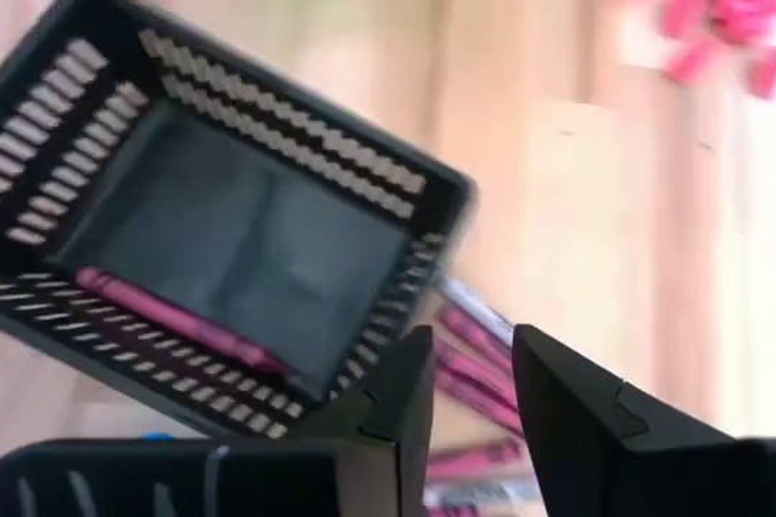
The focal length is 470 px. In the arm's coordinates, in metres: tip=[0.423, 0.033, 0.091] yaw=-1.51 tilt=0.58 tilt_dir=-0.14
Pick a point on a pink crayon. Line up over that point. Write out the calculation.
Pink crayon: pixel (451, 385)
Spot straight below the gripper: (432, 349)
Gap right in the picture ≈ 0.008 m
Gap up in the picture ≈ -0.016 m
Picture right, in the arm's axes = (cos(yaw), sin(yaw)) = (cos(-1.51), sin(-1.51)) = (0.061, -0.998)
Picture up, in the arm's axes = (-sin(yaw), cos(yaw)) = (0.998, 0.061)
Move = gap right × picture right + gap up × picture up = 0.008 × (0.061, -0.998) + (-0.016) × (0.998, 0.061) = (-0.015, -0.009) m
New position = tip + move = (0.423, 0.033) + (-0.015, -0.009) = (0.408, 0.024) m
Distance to move = √((-0.015)² + (-0.009)²) = 0.017 m
Lined up before moving (within 0.02 m)? 0.017 < 0.02, so yes
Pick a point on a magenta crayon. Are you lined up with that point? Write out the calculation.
Magenta crayon: pixel (94, 279)
Spot straight below the gripper: (432, 349)
Gap right in the picture ≈ -0.138 m
Gap up in the picture ≈ 0.026 m
Picture right, in the arm's axes = (cos(yaw), sin(yaw)) = (cos(-1.51), sin(-1.51)) = (0.061, -0.998)
Picture up, in the arm's axes = (-sin(yaw), cos(yaw)) = (0.998, 0.061)
Move = gap right × picture right + gap up × picture up = -0.138 × (0.061, -0.998) + 0.026 × (0.998, 0.061) = (0.018, 0.139) m
New position = tip + move = (0.423, 0.033) + (0.018, 0.139) = (0.441, 0.172) m
Distance to move = √(0.018² + 0.139²) = 0.140 m
Lined up (within 0.02 m)? 0.140 ≥ 0.02, so no
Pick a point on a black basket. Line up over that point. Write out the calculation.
Black basket: pixel (151, 144)
Spot straight below the gripper: (432, 349)
Gap right in the picture ≈ -0.124 m
Gap up in the picture ≈ 0.087 m
Picture right, in the arm's axes = (cos(yaw), sin(yaw)) = (cos(-1.51), sin(-1.51)) = (0.061, -0.998)
Picture up, in the arm's axes = (-sin(yaw), cos(yaw)) = (0.998, 0.061)
Move = gap right × picture right + gap up × picture up = -0.124 × (0.061, -0.998) + 0.087 × (0.998, 0.061) = (0.079, 0.129) m
New position = tip + move = (0.423, 0.033) + (0.079, 0.129) = (0.502, 0.162) m
Distance to move = √(0.079² + 0.129²) = 0.151 m
Lined up before moving (within 0.02 m)? 0.151 ≥ 0.02, so no
